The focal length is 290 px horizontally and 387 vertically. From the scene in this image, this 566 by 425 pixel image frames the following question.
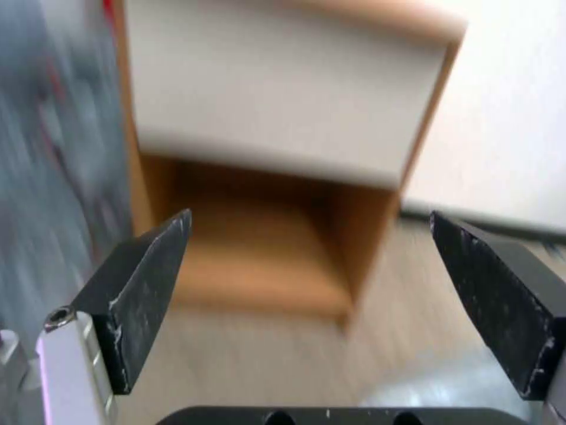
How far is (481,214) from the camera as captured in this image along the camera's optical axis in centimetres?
91.9

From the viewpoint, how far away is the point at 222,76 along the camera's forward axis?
0.33m

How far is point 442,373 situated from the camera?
57.5 cm

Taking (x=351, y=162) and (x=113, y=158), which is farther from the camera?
(x=113, y=158)

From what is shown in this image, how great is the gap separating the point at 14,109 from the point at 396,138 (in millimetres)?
712

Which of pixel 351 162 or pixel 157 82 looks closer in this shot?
pixel 157 82

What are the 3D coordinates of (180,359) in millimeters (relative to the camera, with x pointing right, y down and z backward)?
(-174, 186, -486)

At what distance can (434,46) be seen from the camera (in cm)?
33.0

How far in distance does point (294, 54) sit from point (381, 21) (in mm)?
96

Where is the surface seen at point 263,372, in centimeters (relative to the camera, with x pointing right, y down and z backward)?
(-3.4, 20.8, -50.2)

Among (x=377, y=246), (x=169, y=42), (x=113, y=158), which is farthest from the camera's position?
(x=113, y=158)

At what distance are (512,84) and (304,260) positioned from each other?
636 mm

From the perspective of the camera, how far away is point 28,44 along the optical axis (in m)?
0.56

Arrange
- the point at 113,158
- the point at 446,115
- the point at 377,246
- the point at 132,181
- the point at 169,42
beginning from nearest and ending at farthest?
the point at 169,42
the point at 132,181
the point at 377,246
the point at 113,158
the point at 446,115

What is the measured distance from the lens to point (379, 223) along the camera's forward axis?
0.48 m

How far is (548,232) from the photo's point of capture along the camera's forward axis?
38.43 inches

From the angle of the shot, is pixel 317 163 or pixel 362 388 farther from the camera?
pixel 362 388

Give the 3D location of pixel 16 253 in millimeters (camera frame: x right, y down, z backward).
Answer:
(-434, 50, -468)

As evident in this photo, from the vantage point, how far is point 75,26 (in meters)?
0.78

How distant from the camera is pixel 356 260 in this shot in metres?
0.55

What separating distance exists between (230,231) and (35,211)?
1.143 feet

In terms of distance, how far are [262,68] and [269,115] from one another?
0.04m

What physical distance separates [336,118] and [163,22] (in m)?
0.21
